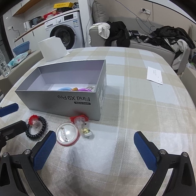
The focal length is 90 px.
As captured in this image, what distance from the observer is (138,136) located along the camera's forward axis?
0.09 metres

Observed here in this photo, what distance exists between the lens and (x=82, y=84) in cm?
22.3

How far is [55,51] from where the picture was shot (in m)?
0.38

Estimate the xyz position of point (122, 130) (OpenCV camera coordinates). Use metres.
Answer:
(0.038, 0.050, 0.137)

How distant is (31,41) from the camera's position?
4.066ft

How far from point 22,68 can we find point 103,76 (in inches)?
20.06

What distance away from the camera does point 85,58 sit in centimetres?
35.0

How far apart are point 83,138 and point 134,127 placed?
0.08 metres

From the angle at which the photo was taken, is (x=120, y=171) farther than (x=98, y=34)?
No

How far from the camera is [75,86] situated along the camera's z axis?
0.22m

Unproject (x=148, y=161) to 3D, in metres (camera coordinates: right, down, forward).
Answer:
(0.047, 0.058, 0.062)

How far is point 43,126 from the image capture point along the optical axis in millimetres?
142

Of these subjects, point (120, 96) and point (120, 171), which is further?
point (120, 96)

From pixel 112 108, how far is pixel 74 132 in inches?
3.15

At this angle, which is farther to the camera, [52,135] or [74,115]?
[74,115]

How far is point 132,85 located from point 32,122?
230 millimetres

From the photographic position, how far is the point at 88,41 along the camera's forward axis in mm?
1167
